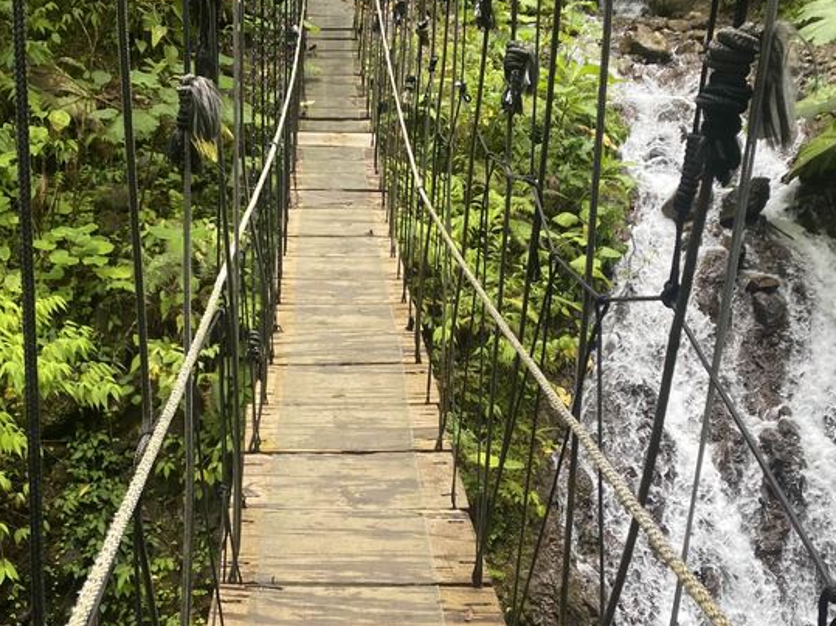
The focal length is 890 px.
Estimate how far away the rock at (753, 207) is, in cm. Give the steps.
Endpoints: (752, 177), (752, 225)
Actual size ≈ 21.5 cm
Size in pixels = 225 - 177 = 48 px
Distance from the camera = focal length · actual size / size in pixels = 890 · 21.5 / 48 = 398.6 cm
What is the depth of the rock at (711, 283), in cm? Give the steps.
Endpoints: (717, 246), (706, 316)
Actual size ≈ 34.7 cm
Size in pixels = √((717 - 706)² + (316 - 246)²) = 71 px
Distance from the camera = focal length · actual size / size in pixels = 890 · 34.7 / 71 = 435.0 cm
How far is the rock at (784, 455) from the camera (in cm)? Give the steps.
Endpoints: (774, 421), (799, 504)
Actual size ≈ 37.2 cm
Size in pixels = √((799 - 774)² + (504 - 421)²) = 87 px
Distance from the camera = focal length · actual size / size in pixels = 890 · 37.2 / 87 = 380.6 cm
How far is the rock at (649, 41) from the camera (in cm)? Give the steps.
Endpoints: (624, 33), (670, 60)
Actual size ≈ 35.5 cm
Size in pixels = √((670 - 624)² + (60 - 33)²) = 53 px
Distance from the camera = focal length · actual size / size in pixels = 890 · 35.5 / 53 = 596.1 cm
